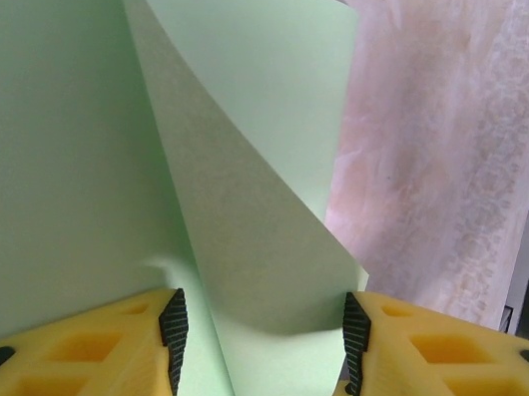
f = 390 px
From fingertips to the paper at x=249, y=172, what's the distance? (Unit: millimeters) 34 millimeters
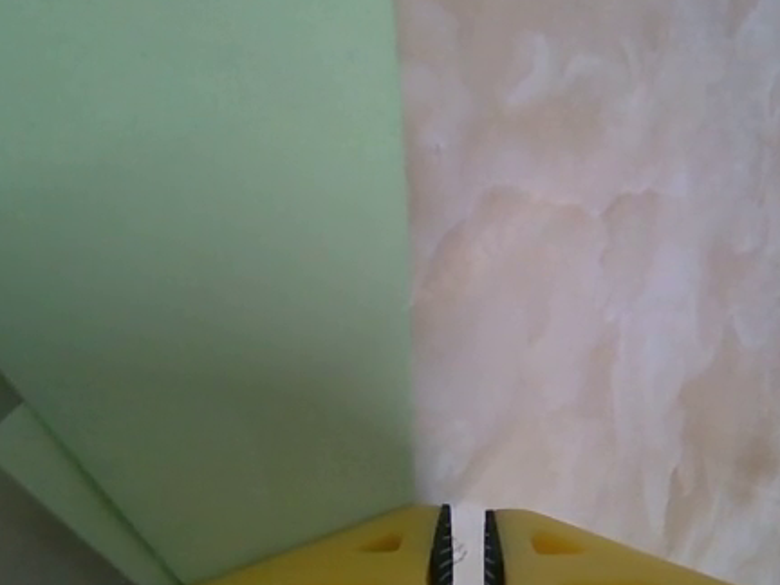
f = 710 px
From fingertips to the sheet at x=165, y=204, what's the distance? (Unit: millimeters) 57 millimeters
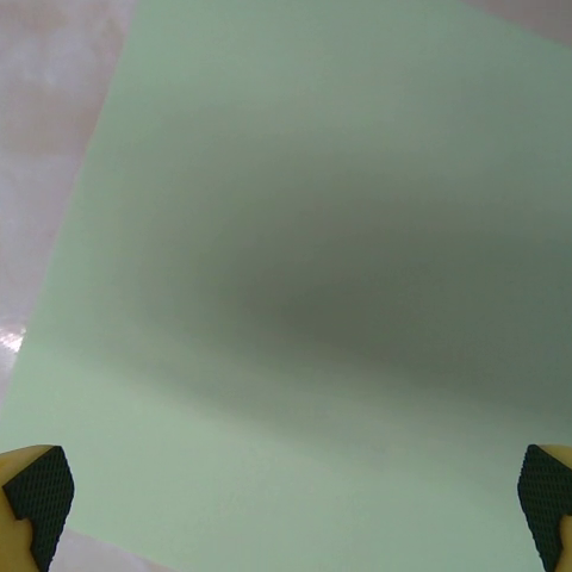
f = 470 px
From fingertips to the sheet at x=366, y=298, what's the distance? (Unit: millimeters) 63 millimeters
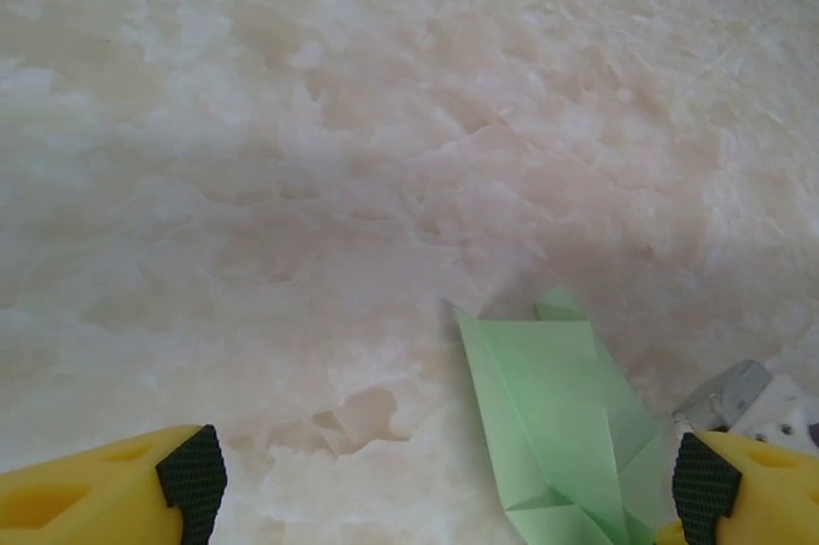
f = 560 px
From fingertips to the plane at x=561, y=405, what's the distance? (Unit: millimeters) 200 millimeters
